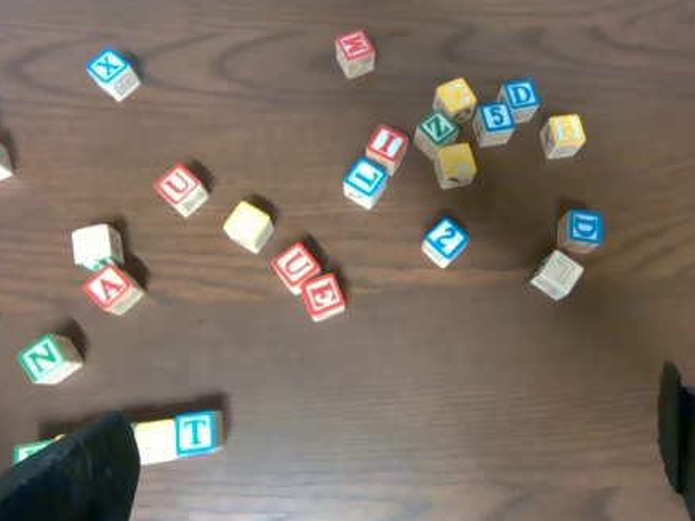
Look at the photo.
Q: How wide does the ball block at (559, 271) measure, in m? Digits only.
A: 0.035
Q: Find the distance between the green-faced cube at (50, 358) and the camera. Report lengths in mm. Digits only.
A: 413
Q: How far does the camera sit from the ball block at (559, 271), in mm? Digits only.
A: 459
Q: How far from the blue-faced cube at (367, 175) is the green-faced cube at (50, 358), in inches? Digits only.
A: 11.9
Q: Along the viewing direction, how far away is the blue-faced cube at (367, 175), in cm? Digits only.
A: 47.2
